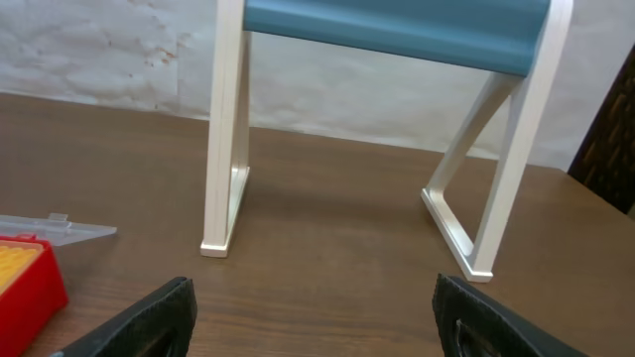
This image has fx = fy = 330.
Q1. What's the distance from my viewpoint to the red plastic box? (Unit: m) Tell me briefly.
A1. The z-distance from the camera to the red plastic box is 0.220 metres.

